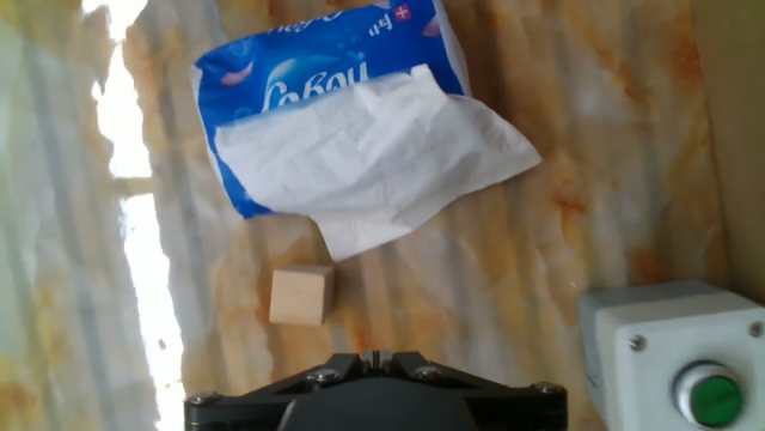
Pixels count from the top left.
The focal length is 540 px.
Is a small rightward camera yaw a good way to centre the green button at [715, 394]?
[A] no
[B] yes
[B]
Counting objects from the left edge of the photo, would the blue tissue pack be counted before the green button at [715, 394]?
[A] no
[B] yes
[B]
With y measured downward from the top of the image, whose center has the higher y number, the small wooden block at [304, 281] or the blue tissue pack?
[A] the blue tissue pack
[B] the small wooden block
[B]
